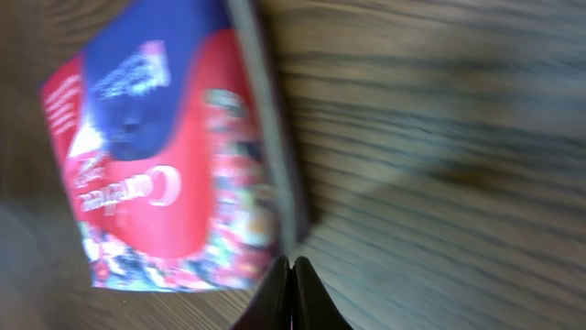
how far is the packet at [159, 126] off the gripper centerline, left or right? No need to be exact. Left 5 centimeters
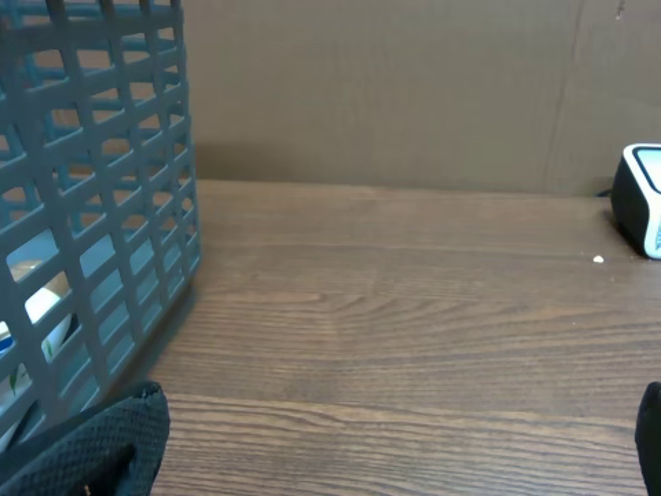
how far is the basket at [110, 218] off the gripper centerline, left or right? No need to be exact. Left 16 centimeters
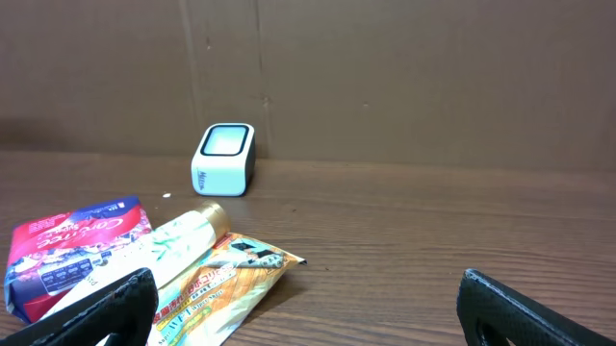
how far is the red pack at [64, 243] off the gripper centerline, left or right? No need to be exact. Left 25 centimeters
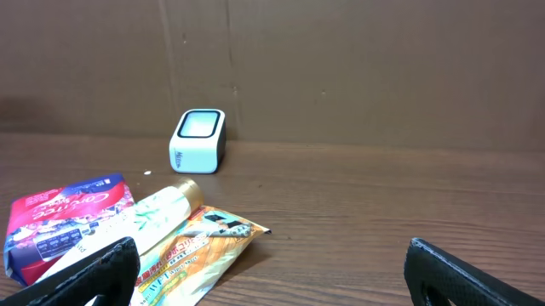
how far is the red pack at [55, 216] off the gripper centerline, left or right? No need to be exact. Left 25 centimeters
